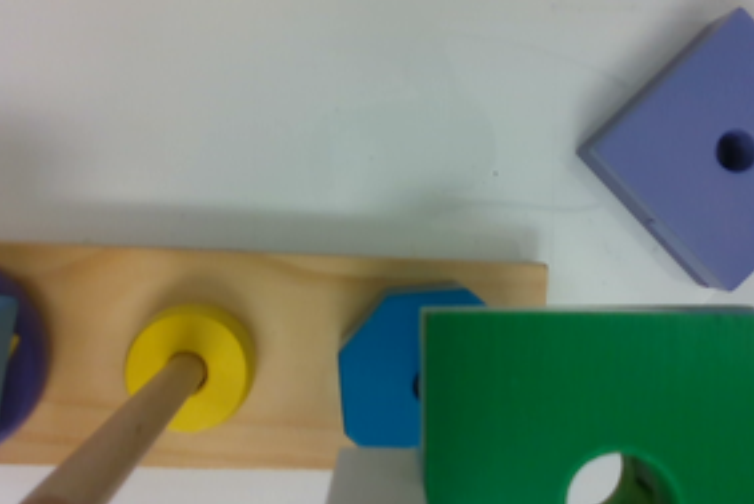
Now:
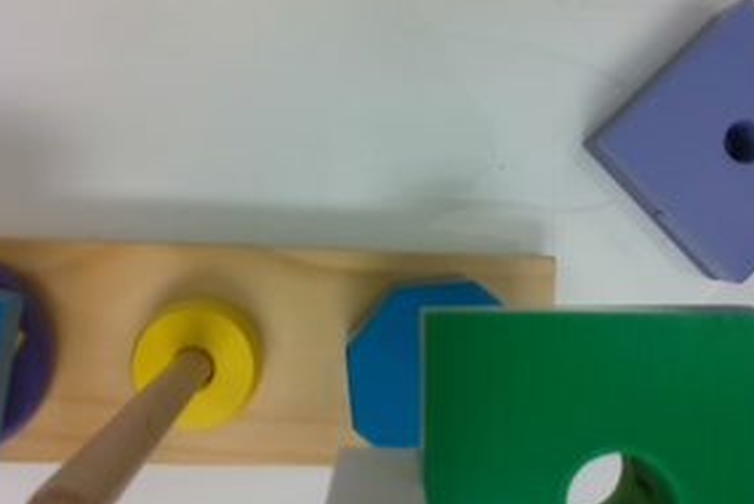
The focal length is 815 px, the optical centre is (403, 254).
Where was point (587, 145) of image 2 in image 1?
[580, 153]
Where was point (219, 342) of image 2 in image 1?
[213, 347]
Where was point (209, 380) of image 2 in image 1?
[201, 384]
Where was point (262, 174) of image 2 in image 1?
[257, 180]
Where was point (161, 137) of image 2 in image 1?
[156, 142]
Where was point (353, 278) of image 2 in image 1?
[346, 284]
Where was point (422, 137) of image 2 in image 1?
[416, 144]
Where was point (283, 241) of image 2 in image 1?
[278, 246]
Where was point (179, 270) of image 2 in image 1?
[174, 275]
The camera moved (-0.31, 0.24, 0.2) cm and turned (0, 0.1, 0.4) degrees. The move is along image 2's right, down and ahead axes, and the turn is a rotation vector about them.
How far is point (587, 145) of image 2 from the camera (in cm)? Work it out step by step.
Same point in image 1: (580, 153)
Lens distortion: small
Corrected for the turn = (580, 153) rotated by (0, -0.1, -0.4) degrees = (578, 152)
Parallax in x = 578 - 587 = -9 px, too small to triangulate
Depth by eye ≈ 33.9 cm
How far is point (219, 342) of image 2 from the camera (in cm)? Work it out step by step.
Same point in image 1: (213, 347)
Lens distortion: small
Corrected for the turn = (213, 347) rotated by (0, -0.1, -0.4) degrees = (212, 348)
Parallax in x = 212 - 219 = -7 px, too small to triangulate
Depth by eye ≈ 30.2 cm
